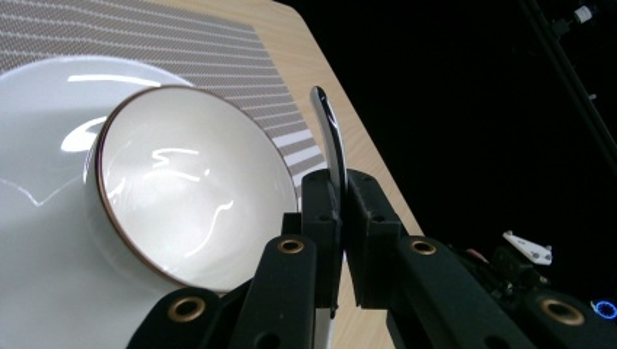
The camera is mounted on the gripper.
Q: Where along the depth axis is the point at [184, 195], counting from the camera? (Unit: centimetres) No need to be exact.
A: Close to 21 cm.
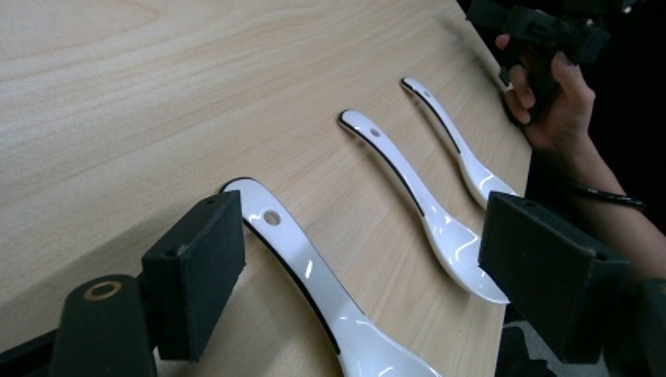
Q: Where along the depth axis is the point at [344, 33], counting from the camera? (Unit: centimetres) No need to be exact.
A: Close to 23 cm.
